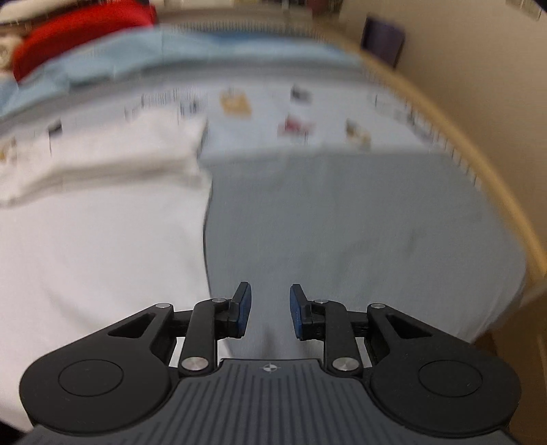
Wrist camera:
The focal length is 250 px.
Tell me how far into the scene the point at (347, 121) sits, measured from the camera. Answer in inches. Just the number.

19.6

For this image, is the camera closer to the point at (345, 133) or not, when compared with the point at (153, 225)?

No

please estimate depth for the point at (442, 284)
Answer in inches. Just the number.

11.4

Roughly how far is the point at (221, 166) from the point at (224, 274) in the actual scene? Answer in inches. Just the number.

6.7

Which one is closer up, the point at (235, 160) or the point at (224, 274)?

point at (224, 274)

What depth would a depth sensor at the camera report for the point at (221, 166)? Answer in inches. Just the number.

14.2

